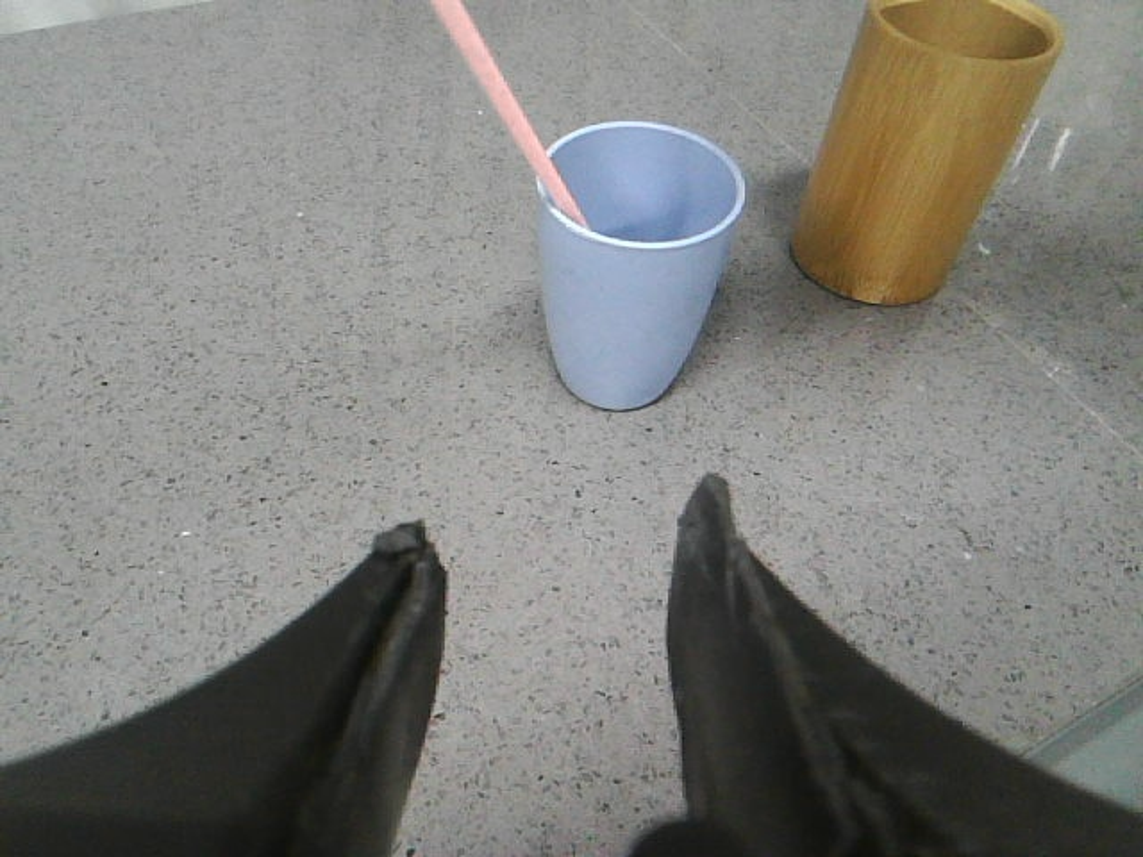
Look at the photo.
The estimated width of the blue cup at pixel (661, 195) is 0.070 m.
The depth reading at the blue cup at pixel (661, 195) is 0.369 m.
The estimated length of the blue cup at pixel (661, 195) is 0.119 m.
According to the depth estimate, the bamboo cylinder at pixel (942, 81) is 0.359 m from the camera.
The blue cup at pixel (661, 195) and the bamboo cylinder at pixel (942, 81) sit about 0.121 m from each other.
